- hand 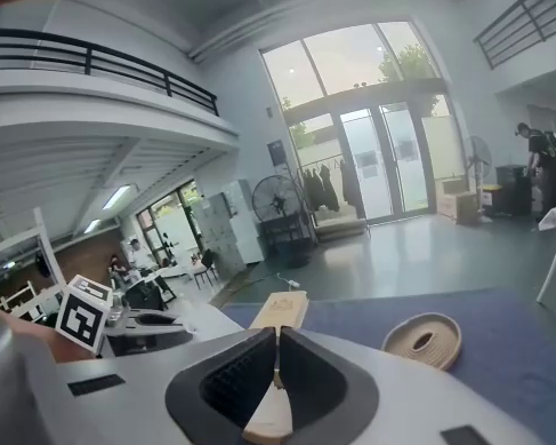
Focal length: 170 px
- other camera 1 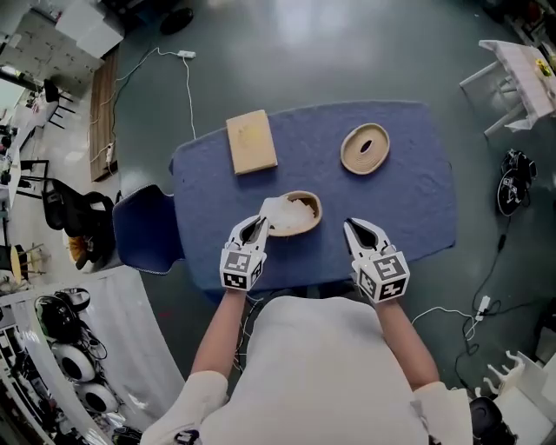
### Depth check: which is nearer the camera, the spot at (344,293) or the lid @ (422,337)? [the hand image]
the lid @ (422,337)

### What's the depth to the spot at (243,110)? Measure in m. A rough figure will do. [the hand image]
3.1 m

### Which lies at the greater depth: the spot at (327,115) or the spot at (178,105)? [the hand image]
the spot at (327,115)

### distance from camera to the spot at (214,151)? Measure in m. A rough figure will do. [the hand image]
3.3 m

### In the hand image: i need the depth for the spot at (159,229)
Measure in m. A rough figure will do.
4.6 m

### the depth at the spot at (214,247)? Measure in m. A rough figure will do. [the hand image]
3.6 m

